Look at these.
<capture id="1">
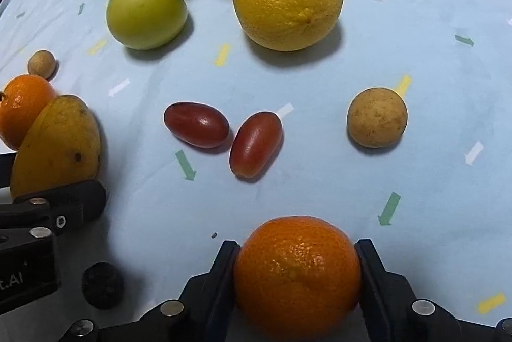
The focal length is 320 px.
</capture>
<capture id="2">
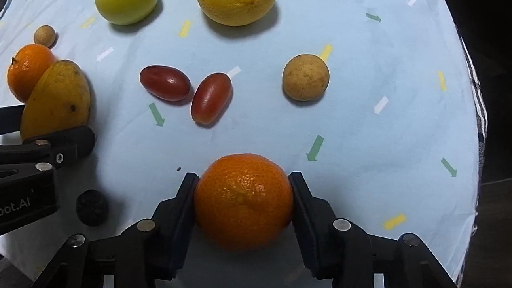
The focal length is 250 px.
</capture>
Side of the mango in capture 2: left.
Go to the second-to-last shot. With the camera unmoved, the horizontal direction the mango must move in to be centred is right.
